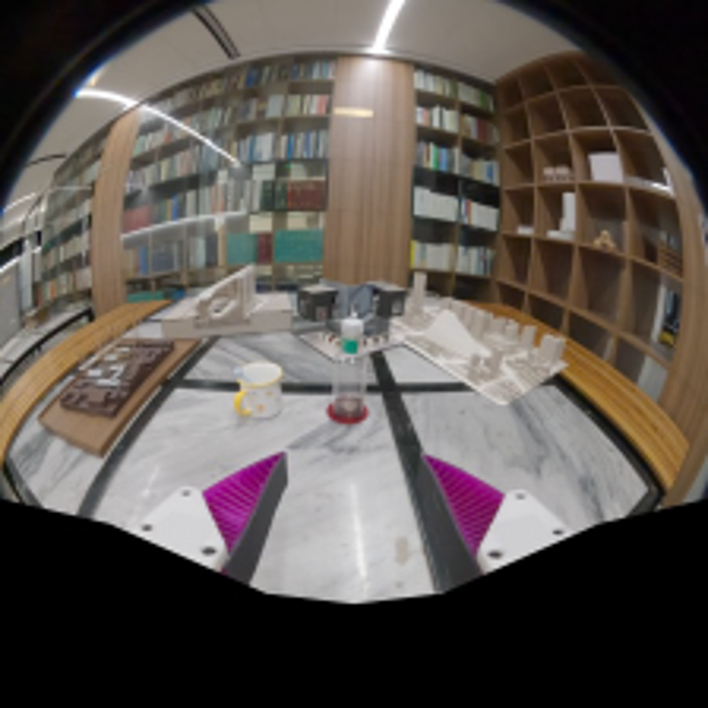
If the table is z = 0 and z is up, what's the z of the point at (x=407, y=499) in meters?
0.000 m
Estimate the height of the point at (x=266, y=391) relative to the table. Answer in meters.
0.070 m
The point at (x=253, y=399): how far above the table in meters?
0.052 m
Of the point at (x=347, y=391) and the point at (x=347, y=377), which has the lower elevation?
The point at (x=347, y=391)
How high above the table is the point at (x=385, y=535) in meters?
0.000 m
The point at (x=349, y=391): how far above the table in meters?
0.079 m
